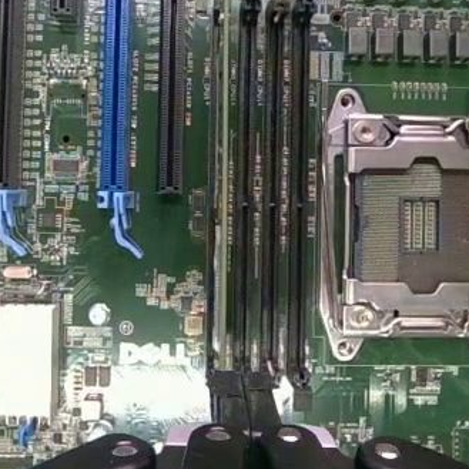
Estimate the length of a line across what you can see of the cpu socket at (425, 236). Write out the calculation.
Physical size ≈ 8.2 cm
Edge pixels: (425, 335), (427, 117)
Size in the image = √((427 - 425)² + (335 - 117)²) = 218 px
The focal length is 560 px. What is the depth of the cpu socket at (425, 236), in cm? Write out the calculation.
Distance = focal length × physical size / size in the image = 560 × 8.2 / 218 = 21.1 cm
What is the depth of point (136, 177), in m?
0.214
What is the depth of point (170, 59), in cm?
21.2
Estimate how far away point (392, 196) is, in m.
0.213
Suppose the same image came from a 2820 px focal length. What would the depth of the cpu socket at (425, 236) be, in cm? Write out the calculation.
Distance = focal length × physical size / size in the image = 2820 × 8.2 / 218 = 106.1 cm
